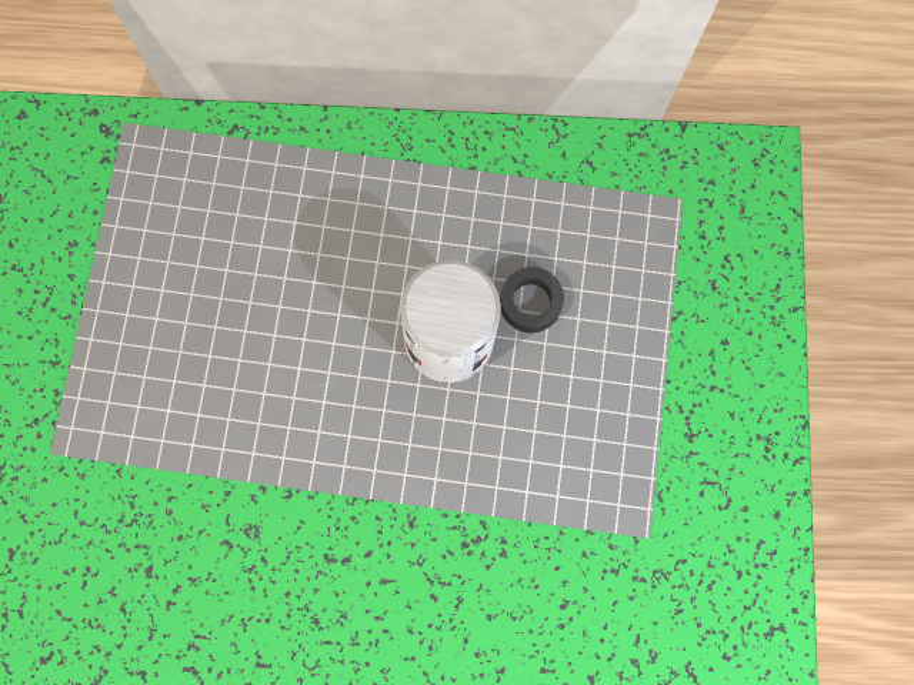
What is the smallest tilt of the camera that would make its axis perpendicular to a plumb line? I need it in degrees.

77

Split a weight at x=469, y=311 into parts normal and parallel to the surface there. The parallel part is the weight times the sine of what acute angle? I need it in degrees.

0

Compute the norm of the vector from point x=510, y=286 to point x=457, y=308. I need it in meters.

0.11

